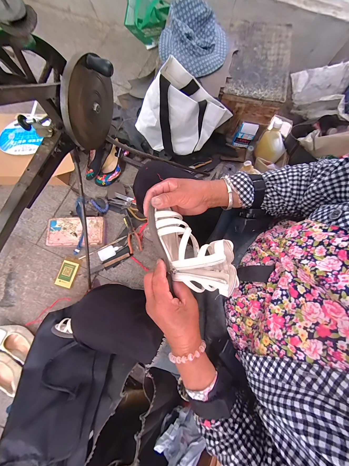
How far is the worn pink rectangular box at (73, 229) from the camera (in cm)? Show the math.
Endpoints: (46, 232), (105, 231)
Physical size ≈ 24.8 cm
Size in the image = √((105 − 46)² + (232 − 231)²) = 59 px
Focal length ≈ 180 px
Depth = focal length × physical size ÷ size in the image = 180 × 24.8 ÷ 59 = 75.7 cm
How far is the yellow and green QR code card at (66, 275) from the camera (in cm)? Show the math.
Endpoints: (72, 261), (62, 287)
Physical size ≈ 11.4 cm
Size in the image = √((72 − 62)² + (287 − 261)²) = 28 px
Depth = focal length × physical size ÷ size in the image = 180 × 11.4 ÷ 28 = 73.3 cm
